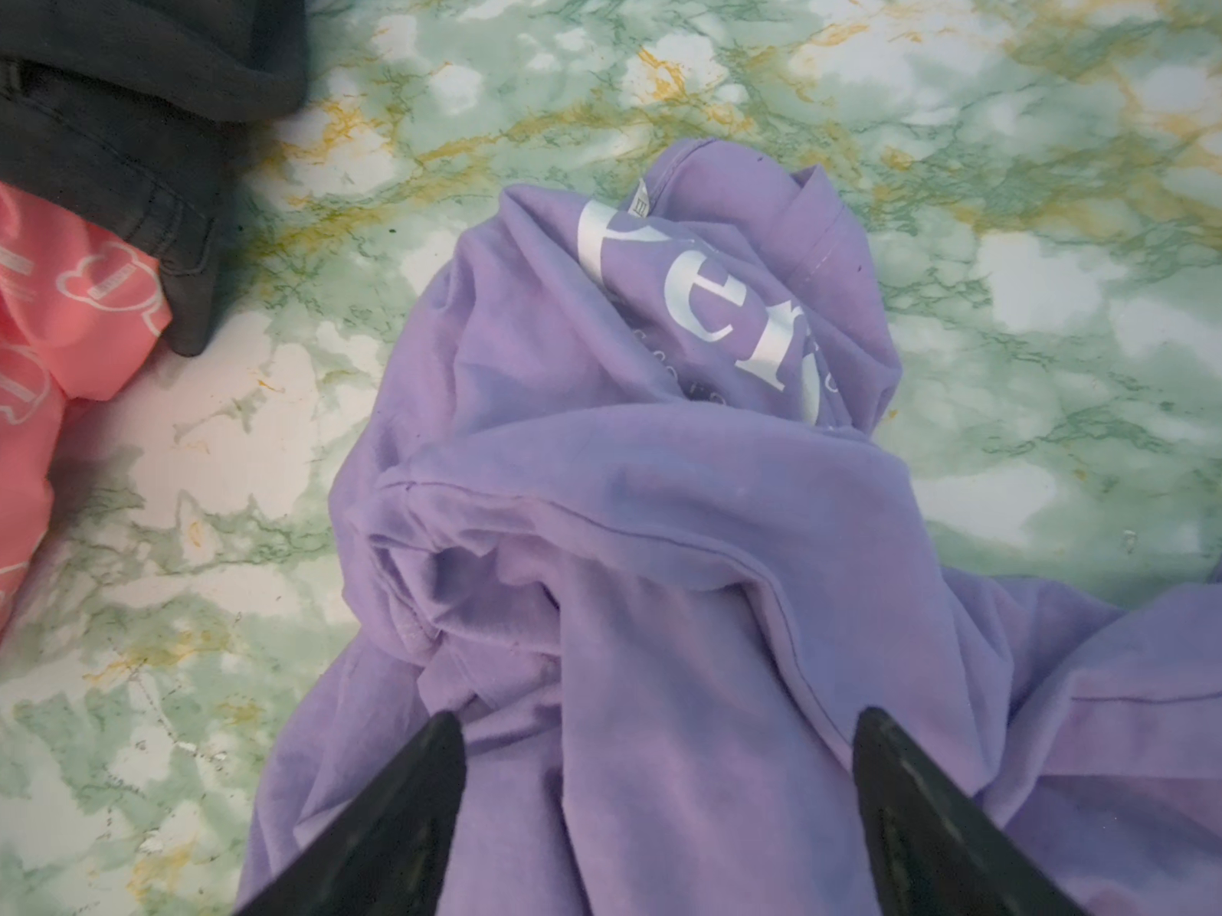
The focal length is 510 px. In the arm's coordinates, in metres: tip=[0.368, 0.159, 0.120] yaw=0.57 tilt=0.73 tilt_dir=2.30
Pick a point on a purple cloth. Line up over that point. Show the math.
Purple cloth: pixel (673, 445)
Going straight down, the gripper lands at: (671, 687)
Gap right in the picture ≈ 0.004 m
Gap up in the picture ≈ 0.056 m
Picture right, in the arm's axes = (cos(yaw), sin(yaw)) = (cos(0.57), sin(0.57)) = (0.842, 0.540)
Picture up, in the arm's axes = (-sin(yaw), cos(yaw)) = (-0.540, 0.842)
Move = gap right · picture right + gap up · picture up = 0.004 · (0.842, 0.540) + 0.056 · (-0.540, 0.842) = (-0.027, 0.049) m
Goal = tip + move = (0.368, 0.159) + (-0.027, 0.049) = (0.341, 0.208) m
Length of the move = √((-0.027)² + 0.049²) = 0.056 m
Lined up before the move (within 0.02 m)? 0.056 ≥ 0.02, so no
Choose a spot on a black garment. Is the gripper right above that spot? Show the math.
Black garment: pixel (86, 100)
Going straight down, the gripper lands at: (671, 687)
Gap right in the picture ≈ -0.228 m
Gap up in the picture ≈ 0.197 m
Picture right, in the arm's axes = (cos(yaw), sin(yaw)) = (cos(0.57), sin(0.57)) = (0.842, 0.540)
Picture up, in the arm's axes = (-sin(yaw), cos(yaw)) = (-0.540, 0.842)
Move = gap right · picture right + gap up · picture up = -0.228 · (0.842, 0.540) + 0.197 · (-0.540, 0.842) = (-0.298, 0.043) m
Goal = tip + move = (0.368, 0.159) + (-0.298, 0.043) = (0.070, 0.202) m
Length of the move = √((-0.298)² + 0.043²) = 0.301 m
Lined up (within 0.02 m)? 0.301 ≥ 0.02, so no
